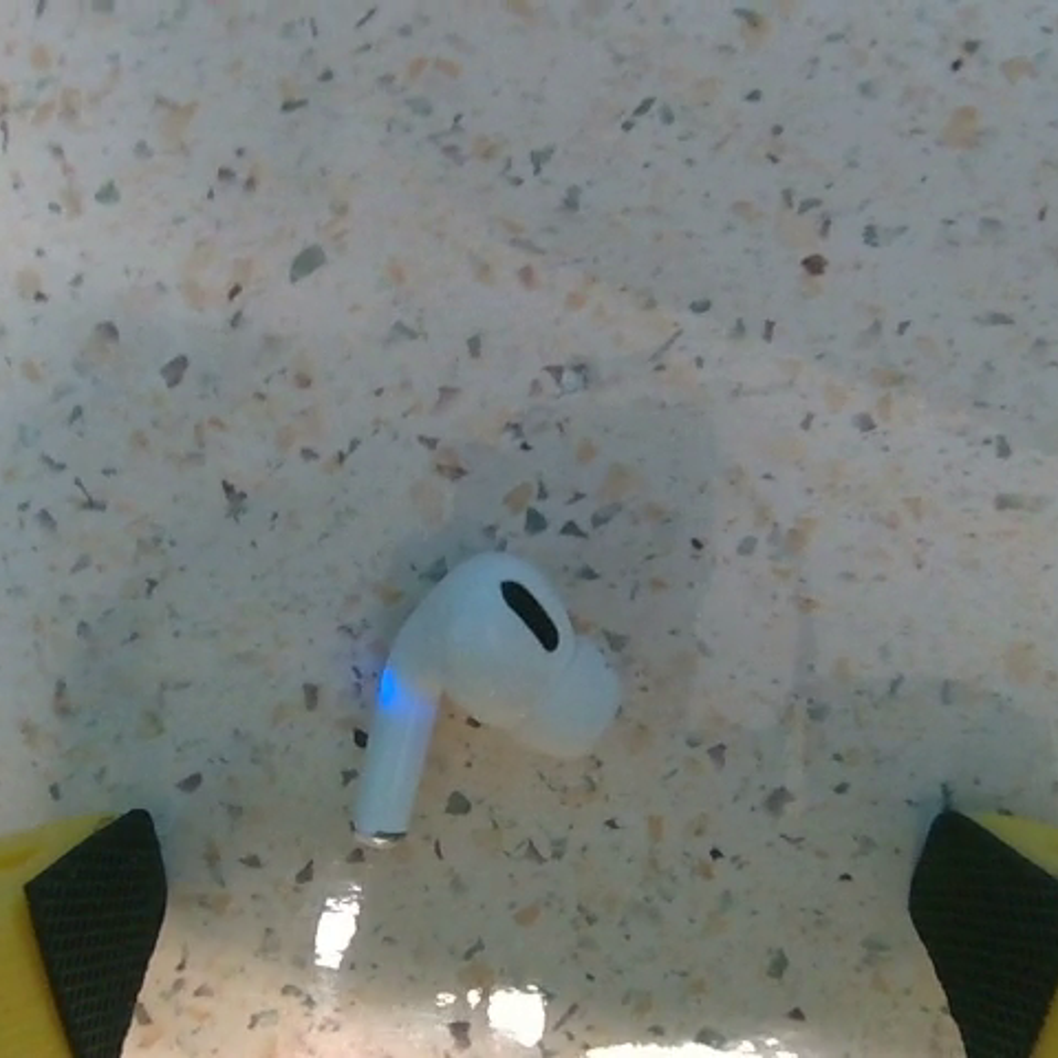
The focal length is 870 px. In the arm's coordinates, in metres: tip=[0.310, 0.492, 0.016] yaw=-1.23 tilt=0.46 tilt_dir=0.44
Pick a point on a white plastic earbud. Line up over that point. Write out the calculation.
White plastic earbud: pixel (492, 644)
Where the gripper would land: (541, 854)
Error right in the picture ≈ -0.004 m
Error up in the picture ≈ 0.025 m
Picture right, in the arm's axes = (cos(yaw), sin(yaw)) = (cos(-1.23), sin(-1.23)) = (0.334, -0.942)
Picture up, in the arm's axes = (-sin(yaw), cos(yaw)) = (0.942, 0.334)
Move = error right × picture right + error up × picture up = -0.004 × (0.334, -0.942) + 0.025 × (0.942, 0.334) = (0.022, 0.012) m
Goal = tip + move = (0.310, 0.492) + (0.022, 0.012) = (0.332, 0.504) m
Length of the move = √(0.022² + 0.012²) = 0.025 m
Lined up to begin with (within 0.02 m)? 0.025 ≥ 0.02, so no
